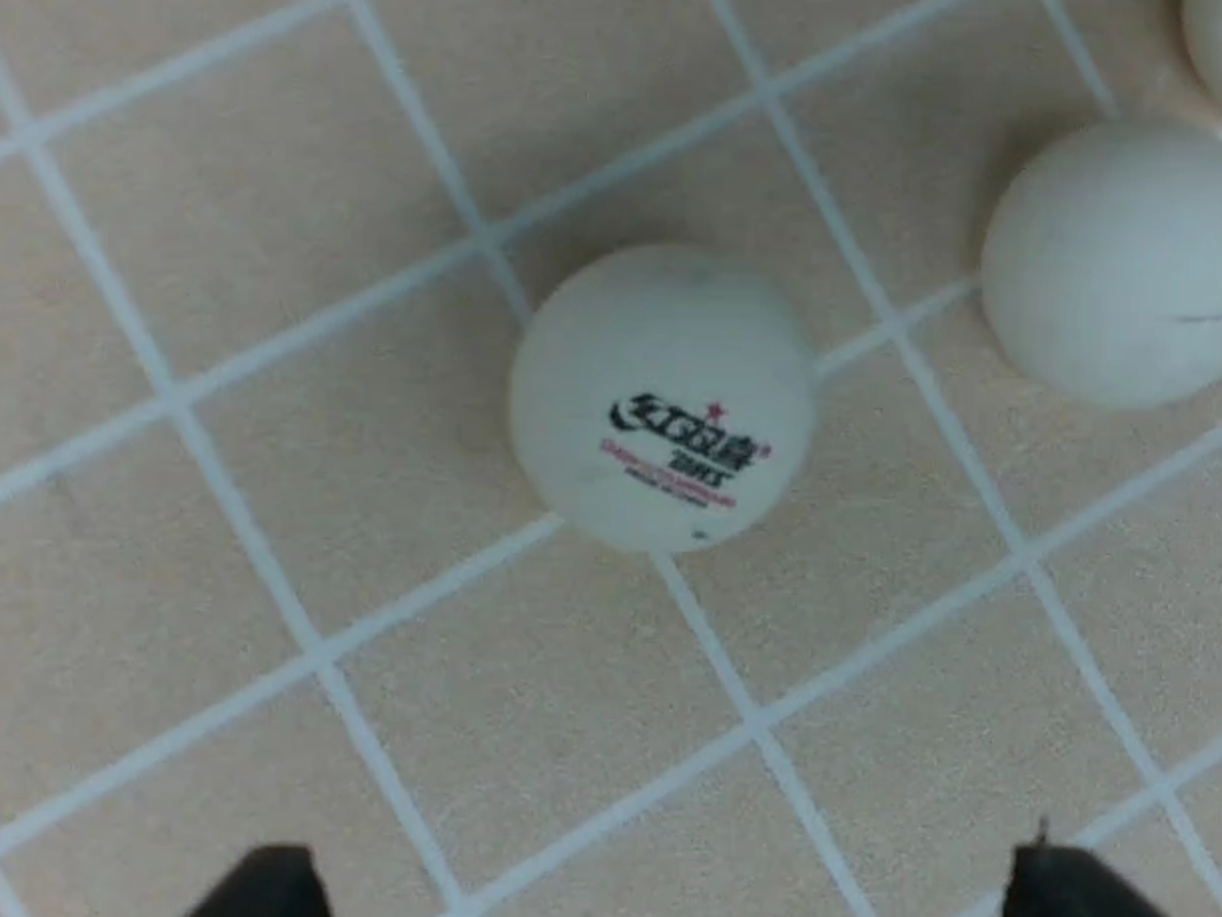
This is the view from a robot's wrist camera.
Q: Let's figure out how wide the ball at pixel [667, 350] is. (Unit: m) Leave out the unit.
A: 0.037
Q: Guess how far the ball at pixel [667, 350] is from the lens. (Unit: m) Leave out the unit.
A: 0.211
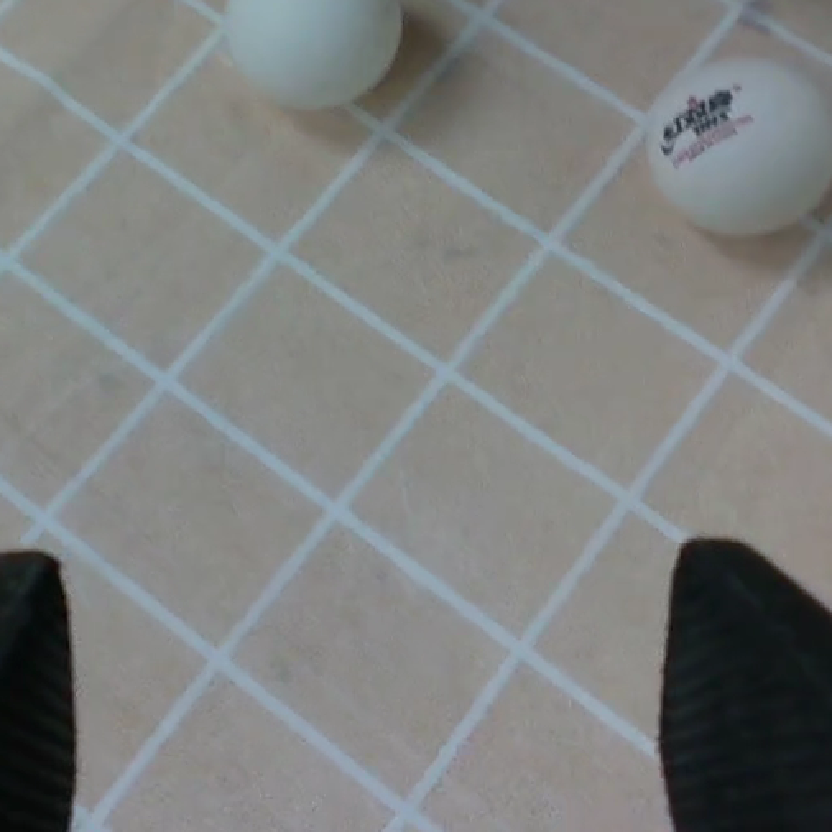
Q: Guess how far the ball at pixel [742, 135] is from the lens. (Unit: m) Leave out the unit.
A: 0.309
